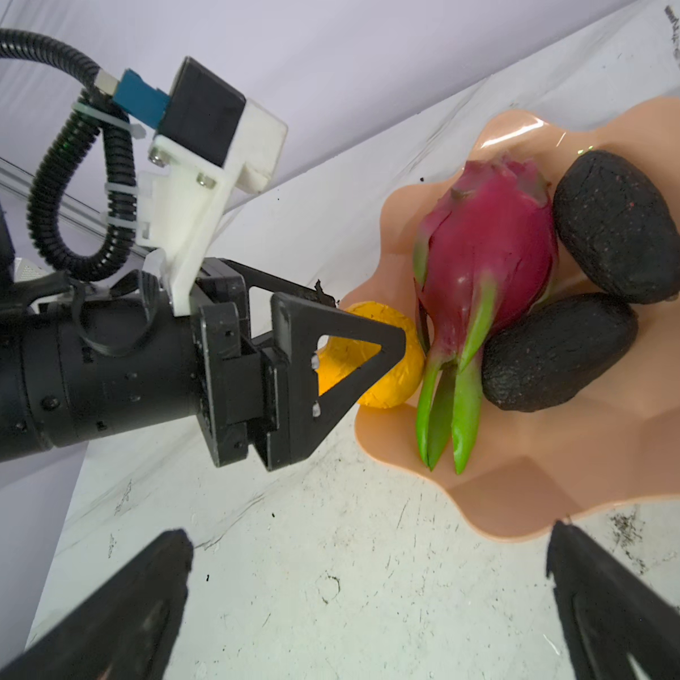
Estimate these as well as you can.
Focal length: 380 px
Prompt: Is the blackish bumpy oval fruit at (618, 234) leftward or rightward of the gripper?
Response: right

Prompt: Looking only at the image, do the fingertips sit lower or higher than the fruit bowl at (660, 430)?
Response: lower

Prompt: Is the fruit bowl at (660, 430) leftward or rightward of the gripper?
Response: right

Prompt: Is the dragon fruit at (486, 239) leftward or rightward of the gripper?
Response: right

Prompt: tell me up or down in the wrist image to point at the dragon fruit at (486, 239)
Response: up

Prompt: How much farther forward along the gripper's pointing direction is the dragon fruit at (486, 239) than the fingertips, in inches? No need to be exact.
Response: 6

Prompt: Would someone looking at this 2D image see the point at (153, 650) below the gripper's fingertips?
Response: yes

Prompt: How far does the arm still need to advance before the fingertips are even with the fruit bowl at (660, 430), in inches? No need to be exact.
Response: 3

